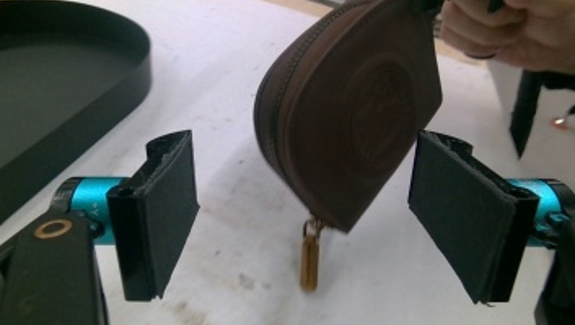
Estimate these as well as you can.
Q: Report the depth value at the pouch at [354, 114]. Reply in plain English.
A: I'd estimate 0.150 metres.
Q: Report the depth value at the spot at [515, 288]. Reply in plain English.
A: I'd estimate 0.201 metres.
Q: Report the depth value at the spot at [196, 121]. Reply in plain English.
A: I'd estimate 0.252 metres.
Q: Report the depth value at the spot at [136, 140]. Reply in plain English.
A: I'd estimate 0.225 metres.
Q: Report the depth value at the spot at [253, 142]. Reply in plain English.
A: I'd estimate 0.247 metres.
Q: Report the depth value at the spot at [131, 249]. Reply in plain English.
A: I'd estimate 0.074 metres.
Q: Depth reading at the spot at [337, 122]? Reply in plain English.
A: I'd estimate 0.145 metres.
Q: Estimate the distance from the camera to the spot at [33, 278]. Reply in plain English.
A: 0.053 metres.
